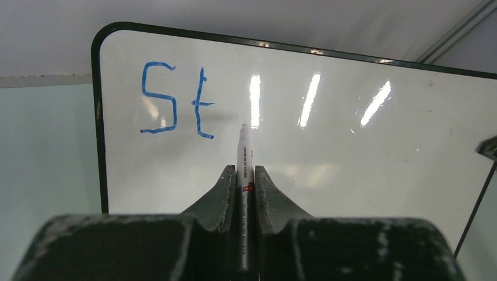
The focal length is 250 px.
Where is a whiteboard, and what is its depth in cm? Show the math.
Location: (371, 125)
Opposite edges: (95, 115), (478, 154)
Size in pixels = sqrt((478 - 95)^2 + (154 - 115)^2) = 385 px
Actual size ≈ 38.3 cm
Depth = focal length * actual size / size in pixels = 250 * 38.3 / 385 = 24.9 cm
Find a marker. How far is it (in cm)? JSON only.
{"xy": [245, 254], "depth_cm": 8.1}
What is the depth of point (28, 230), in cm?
30.0
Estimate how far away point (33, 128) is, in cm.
35.5
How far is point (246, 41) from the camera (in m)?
0.20
